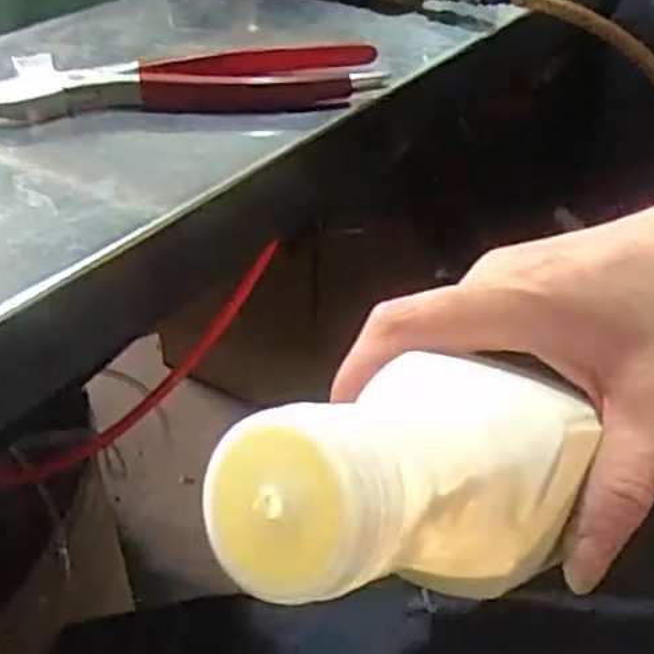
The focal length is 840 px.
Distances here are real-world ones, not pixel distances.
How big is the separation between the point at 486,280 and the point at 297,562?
0.416ft

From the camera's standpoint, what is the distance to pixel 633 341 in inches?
9.82

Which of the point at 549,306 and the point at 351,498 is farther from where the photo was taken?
the point at 549,306

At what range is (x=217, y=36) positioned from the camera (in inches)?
18.47

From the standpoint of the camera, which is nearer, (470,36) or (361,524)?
(361,524)

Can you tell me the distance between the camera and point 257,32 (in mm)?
490

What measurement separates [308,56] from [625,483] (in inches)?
10.45

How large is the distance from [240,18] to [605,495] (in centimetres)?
37.2

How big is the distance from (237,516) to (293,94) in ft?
0.856

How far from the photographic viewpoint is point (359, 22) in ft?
1.624

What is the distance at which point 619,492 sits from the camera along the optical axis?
0.786 ft

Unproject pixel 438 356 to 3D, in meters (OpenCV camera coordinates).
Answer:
(0.033, 0.009, 0.248)

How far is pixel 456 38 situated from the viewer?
0.478m

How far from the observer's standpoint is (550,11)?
0.479 m

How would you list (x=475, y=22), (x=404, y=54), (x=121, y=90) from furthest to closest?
(x=475, y=22) > (x=404, y=54) > (x=121, y=90)

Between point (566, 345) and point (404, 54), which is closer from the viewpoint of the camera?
point (566, 345)

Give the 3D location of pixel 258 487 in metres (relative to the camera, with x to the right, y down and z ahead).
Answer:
(-0.014, 0.032, 0.169)

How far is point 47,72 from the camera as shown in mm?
384

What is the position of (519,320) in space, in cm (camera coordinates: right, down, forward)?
(5.8, -0.2, 25.0)

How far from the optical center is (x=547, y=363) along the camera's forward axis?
0.252 meters

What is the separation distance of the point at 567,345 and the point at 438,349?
0.039m

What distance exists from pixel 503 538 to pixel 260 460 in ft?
0.255

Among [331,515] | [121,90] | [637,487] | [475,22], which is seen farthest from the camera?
[475,22]
